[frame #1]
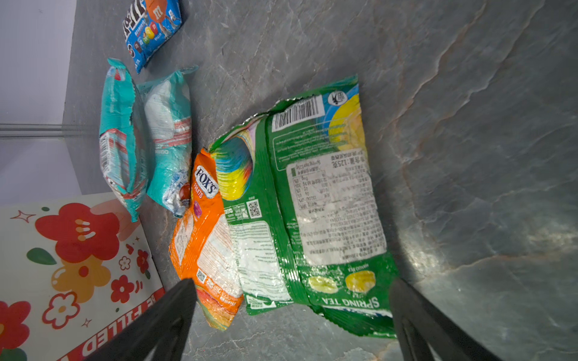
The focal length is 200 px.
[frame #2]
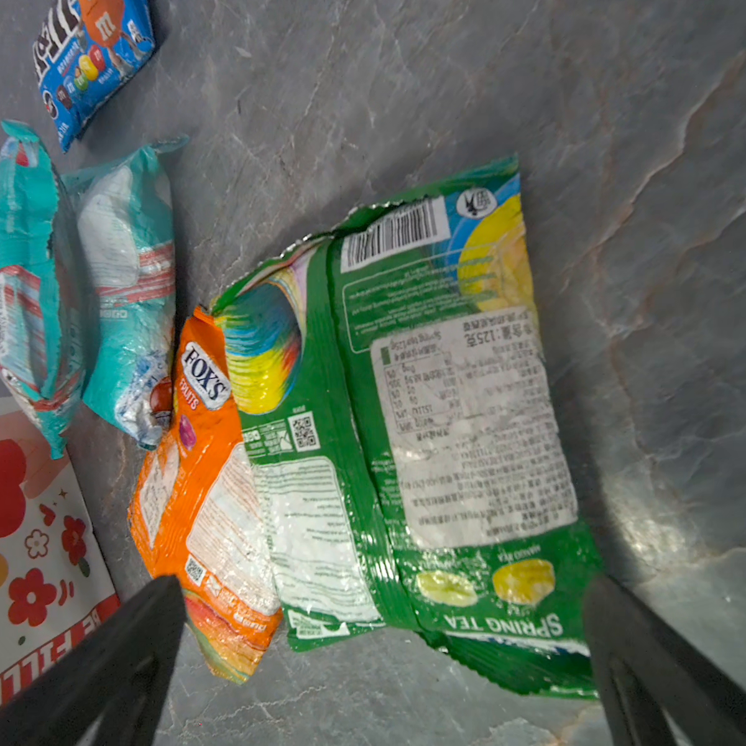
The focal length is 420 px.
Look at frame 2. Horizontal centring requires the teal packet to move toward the right.
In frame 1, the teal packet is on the left.
